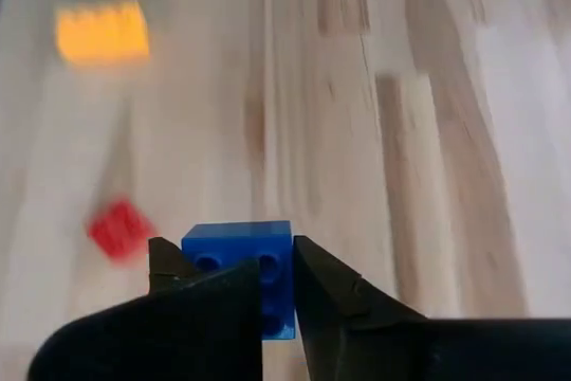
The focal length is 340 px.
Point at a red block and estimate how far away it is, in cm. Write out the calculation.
Position in the image: (121, 228)
Edges: (104, 250), (142, 215)
Apparent span = √((142 − 104)² + (250 − 215)²) = 52 px
Physical span ≈ 3.2 cm
Depth = focal length × physical span / apparent span = 340 × 3.2 / 52 = 20.9 cm
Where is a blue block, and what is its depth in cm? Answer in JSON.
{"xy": [217, 243], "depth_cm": 9.9}
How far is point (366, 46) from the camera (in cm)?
28.1
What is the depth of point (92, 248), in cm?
23.6
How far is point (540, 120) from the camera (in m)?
0.27
